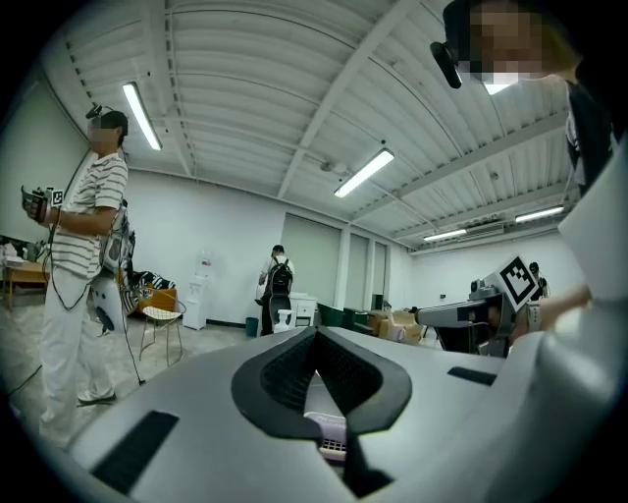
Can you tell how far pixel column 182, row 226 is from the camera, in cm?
Approx. 225.0 cm.
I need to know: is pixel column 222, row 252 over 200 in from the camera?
No.
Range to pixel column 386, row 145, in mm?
Approx. 1633 mm.
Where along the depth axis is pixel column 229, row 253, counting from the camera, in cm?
Approx. 260.3 cm.
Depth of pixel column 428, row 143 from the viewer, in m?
Approx. 1.392 m.
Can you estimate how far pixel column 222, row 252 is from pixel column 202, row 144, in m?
Approx. 1.959 m.
